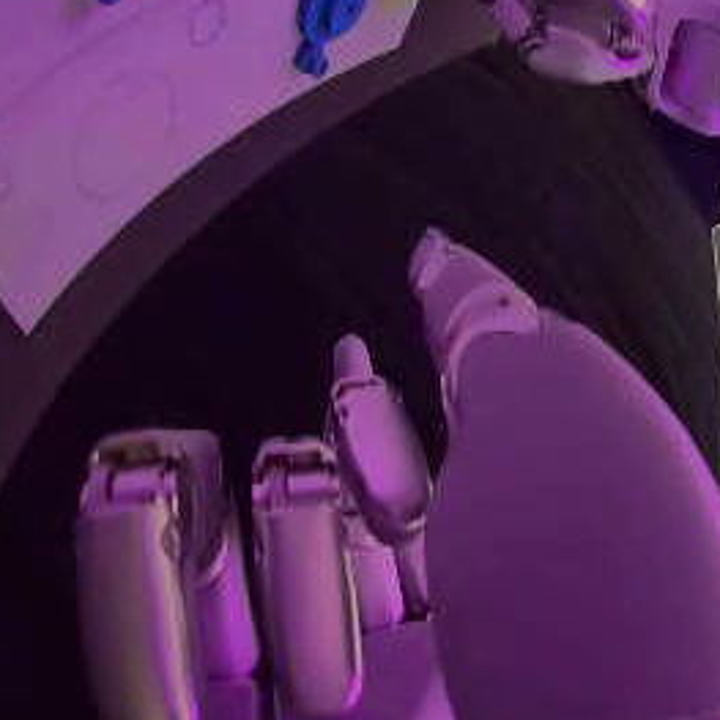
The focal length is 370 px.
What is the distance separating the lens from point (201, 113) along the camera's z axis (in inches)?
8.49

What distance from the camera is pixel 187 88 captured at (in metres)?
0.191

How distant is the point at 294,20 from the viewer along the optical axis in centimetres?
22.0

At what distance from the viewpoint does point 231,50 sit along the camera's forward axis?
0.197m
